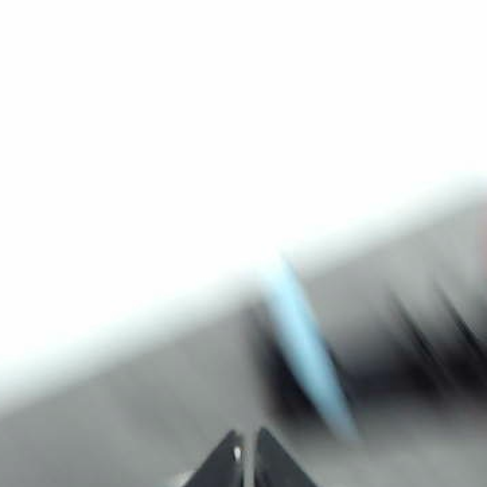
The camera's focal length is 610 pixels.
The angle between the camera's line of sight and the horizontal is 34 deg.
